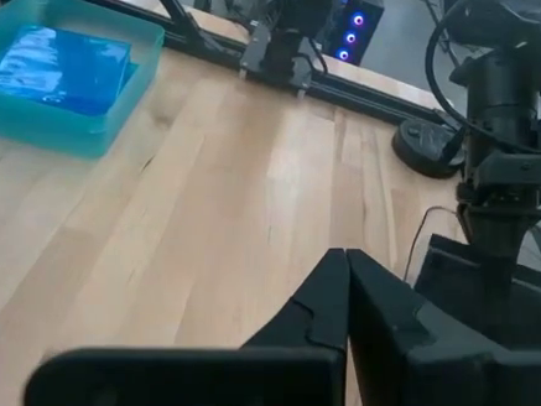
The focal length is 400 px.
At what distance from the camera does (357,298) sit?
82 mm

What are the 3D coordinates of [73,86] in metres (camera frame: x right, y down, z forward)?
(-0.243, -0.145, 0.514)

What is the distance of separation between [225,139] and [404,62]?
3.013m

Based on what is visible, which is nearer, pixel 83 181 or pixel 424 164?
pixel 83 181

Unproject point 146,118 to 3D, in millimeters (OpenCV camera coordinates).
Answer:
(-169, -117, 565)

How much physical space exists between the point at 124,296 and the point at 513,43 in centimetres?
41.1

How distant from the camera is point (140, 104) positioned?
0.580m

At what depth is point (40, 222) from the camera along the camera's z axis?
41.3 cm

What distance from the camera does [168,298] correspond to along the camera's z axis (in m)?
0.391

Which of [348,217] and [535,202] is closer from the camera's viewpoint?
[535,202]

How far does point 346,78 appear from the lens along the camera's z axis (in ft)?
2.678

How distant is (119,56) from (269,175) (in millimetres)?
275

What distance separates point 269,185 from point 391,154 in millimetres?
256

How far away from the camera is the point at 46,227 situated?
0.411m

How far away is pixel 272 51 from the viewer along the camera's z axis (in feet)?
2.276

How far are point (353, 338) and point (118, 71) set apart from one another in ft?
1.855

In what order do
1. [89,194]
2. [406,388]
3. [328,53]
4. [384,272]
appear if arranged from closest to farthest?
[406,388] < [384,272] < [89,194] < [328,53]

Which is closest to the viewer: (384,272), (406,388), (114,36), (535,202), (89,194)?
(406,388)

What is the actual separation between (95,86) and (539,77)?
0.494 meters

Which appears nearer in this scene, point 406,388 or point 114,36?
point 406,388

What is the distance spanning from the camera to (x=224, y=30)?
805 mm

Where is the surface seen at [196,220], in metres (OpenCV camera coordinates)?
(-0.084, 0.021, 0.464)

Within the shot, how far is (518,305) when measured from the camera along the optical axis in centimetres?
31.4
